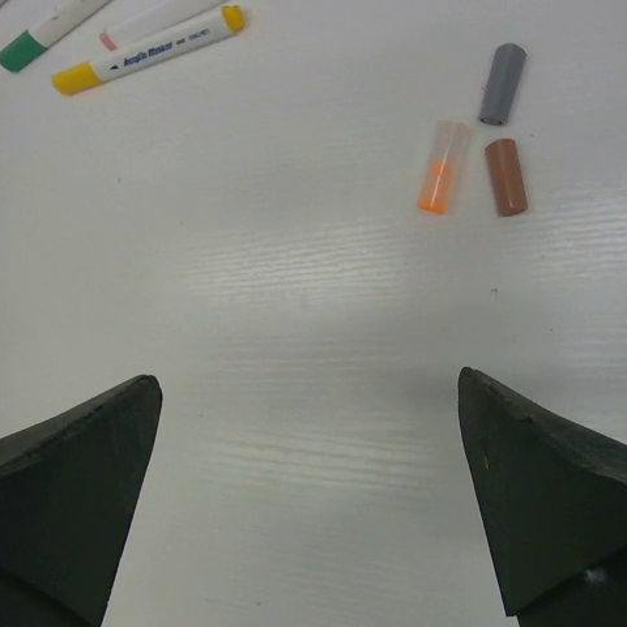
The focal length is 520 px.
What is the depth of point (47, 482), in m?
0.089
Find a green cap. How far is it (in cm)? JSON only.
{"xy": [25, 48], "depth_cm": 30.2}
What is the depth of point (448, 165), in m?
0.228
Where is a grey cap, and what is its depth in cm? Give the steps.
Position in the image: (510, 58)
Edge pixels: (493, 124), (513, 44)
Size in pixels = √((513 − 493)² + (124 − 44)²) = 82 px
Real size ≈ 3.2 cm
Depth = focal length × real size / size in pixels = 520 × 3.2 / 82 = 20.3 cm
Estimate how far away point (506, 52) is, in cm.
21.2
